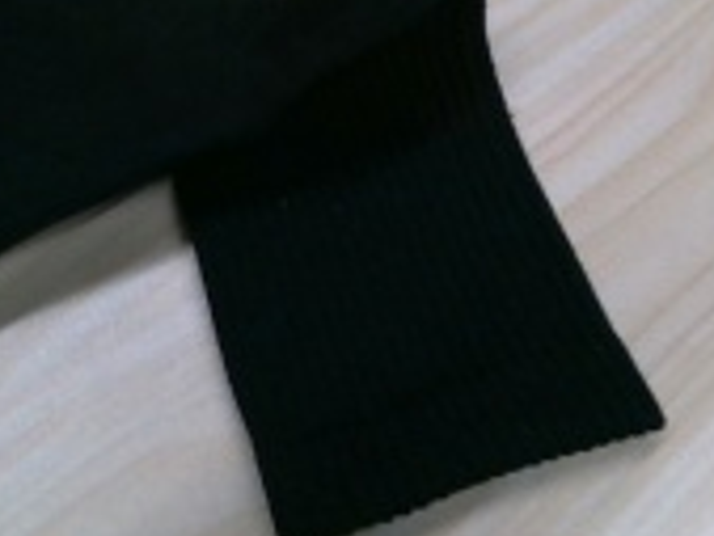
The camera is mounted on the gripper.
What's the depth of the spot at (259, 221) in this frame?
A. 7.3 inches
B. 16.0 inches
A
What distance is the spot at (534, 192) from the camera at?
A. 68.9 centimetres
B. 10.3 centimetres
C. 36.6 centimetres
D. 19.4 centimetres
D
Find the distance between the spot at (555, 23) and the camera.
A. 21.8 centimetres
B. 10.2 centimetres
A
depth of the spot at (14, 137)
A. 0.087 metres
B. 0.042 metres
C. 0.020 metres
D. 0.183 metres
D
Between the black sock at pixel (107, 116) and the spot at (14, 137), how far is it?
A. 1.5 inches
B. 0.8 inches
B
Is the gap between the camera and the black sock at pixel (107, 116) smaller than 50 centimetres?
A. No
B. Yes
B
